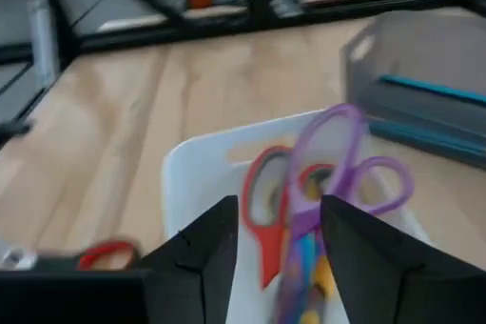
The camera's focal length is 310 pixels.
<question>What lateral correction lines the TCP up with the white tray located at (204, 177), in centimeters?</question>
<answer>Left by 4.3 cm</answer>
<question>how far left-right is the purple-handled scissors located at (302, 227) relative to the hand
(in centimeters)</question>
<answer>Right by 1.9 cm</answer>
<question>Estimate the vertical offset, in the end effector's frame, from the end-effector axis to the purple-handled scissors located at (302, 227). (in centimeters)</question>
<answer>Down by 4.2 cm</answer>
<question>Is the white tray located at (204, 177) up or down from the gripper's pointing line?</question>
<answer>Down</answer>
